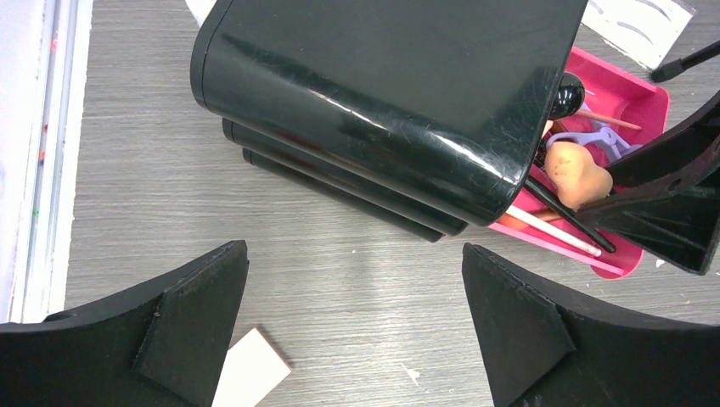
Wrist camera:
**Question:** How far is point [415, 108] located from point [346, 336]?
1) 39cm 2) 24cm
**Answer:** 2

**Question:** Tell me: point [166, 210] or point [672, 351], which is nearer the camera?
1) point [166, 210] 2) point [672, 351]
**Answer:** 2

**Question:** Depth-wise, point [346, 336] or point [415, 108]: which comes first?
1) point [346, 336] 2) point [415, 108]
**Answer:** 2

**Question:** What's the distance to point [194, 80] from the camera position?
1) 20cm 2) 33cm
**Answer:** 1

